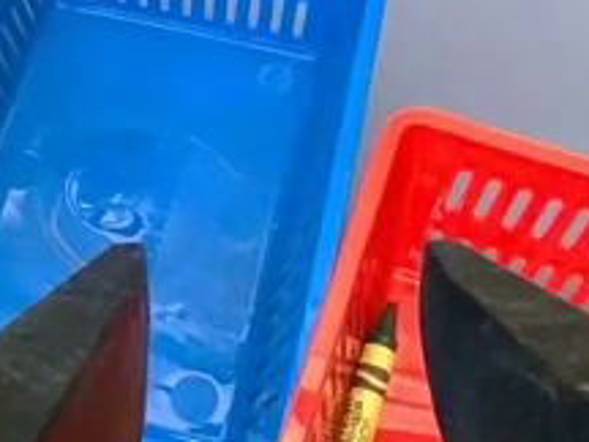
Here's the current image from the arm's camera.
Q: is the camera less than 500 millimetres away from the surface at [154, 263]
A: Yes.
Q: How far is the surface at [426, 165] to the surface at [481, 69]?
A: Approximately 86 millimetres.
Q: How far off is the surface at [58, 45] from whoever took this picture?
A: Approximately 267 millimetres.
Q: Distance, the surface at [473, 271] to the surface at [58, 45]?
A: Approximately 203 millimetres.
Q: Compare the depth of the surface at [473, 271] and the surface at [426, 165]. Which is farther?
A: The surface at [426, 165].
